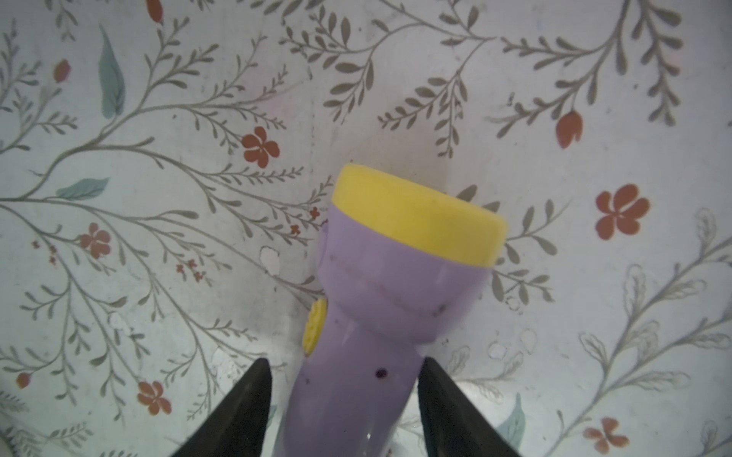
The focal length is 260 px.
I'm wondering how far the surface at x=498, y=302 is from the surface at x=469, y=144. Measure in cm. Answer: 5.4cm
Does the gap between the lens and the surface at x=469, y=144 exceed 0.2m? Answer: No
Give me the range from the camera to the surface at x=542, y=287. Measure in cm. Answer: 9.0cm
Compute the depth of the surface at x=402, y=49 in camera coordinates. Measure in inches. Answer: 3.4in
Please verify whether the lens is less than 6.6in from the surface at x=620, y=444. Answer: Yes
